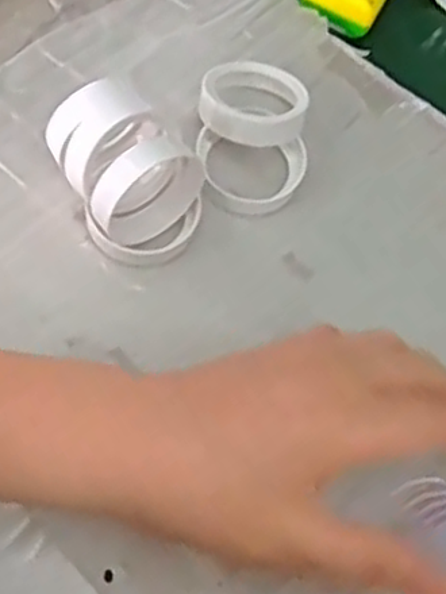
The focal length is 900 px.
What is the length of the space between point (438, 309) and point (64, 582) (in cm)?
20.2

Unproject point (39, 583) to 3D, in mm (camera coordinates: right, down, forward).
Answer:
(-71, 111, 349)

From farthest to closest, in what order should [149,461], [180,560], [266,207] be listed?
[266,207] → [180,560] → [149,461]

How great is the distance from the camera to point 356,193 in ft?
1.412

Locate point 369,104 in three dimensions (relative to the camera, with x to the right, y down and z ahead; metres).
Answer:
(0.074, -0.097, 0.451)

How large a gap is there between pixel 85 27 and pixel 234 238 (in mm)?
138

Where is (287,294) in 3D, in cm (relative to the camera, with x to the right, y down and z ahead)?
(2.9, -0.1, 41.4)

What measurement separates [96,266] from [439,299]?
15.8 centimetres

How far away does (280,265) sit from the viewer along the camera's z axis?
0.416 meters

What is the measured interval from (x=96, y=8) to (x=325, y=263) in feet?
0.586

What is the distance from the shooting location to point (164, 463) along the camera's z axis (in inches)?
11.83

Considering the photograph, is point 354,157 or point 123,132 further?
point 354,157

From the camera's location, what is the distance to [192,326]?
0.405 metres

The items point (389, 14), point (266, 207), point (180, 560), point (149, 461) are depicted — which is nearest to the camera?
point (149, 461)

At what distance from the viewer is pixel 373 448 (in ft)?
1.011

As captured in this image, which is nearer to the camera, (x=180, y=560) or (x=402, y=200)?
(x=180, y=560)

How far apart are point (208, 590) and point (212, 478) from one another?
75 millimetres

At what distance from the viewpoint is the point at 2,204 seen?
0.411m

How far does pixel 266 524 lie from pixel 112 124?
0.172 meters

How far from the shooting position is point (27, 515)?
355mm

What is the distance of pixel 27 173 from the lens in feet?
1.377

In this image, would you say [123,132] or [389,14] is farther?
[389,14]

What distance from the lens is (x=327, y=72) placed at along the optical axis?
455mm
